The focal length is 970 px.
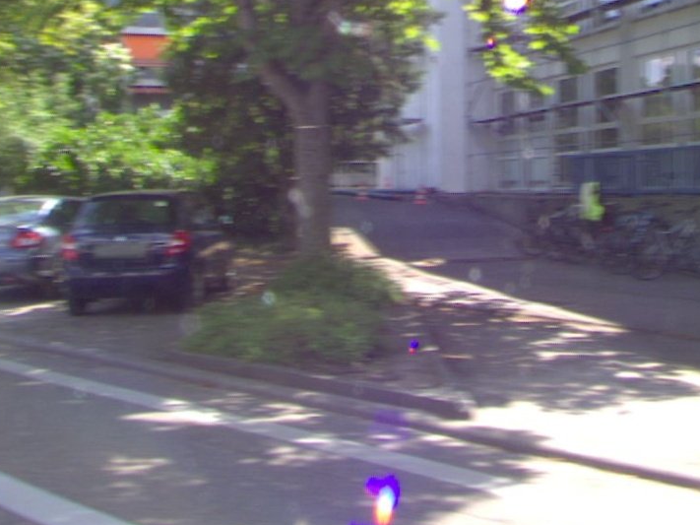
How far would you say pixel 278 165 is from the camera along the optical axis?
2139 cm

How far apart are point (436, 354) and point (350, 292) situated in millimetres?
3360

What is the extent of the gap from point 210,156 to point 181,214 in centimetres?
753

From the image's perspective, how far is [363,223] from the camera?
2309cm

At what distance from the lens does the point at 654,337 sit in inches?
399

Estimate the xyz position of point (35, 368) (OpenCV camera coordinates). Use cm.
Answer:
(-277, 90, 905)

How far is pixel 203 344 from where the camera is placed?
8763mm

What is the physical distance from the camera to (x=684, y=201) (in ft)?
55.2

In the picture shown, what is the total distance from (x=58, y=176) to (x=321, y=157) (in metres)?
14.9

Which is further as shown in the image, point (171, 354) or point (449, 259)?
point (449, 259)

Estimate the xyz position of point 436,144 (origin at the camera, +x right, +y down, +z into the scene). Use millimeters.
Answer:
(2559, -3317, 27993)

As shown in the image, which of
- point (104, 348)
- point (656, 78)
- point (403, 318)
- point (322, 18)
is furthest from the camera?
point (656, 78)

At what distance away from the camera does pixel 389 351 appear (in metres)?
8.64

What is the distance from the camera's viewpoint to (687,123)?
1931 centimetres

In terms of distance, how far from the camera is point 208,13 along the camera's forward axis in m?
18.2

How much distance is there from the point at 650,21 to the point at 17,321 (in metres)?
14.5

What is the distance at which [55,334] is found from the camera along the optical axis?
1094 cm

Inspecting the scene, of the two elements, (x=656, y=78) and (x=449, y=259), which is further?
(x=656, y=78)

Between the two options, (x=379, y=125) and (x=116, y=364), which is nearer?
(x=116, y=364)

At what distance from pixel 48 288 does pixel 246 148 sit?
18.3 feet

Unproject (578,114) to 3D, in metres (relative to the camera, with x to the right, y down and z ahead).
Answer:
(5.59, -3.46, 23.04)

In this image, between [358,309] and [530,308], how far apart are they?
3085mm

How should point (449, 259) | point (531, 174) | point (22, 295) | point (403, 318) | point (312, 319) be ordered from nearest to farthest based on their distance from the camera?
1. point (312, 319)
2. point (403, 318)
3. point (22, 295)
4. point (449, 259)
5. point (531, 174)
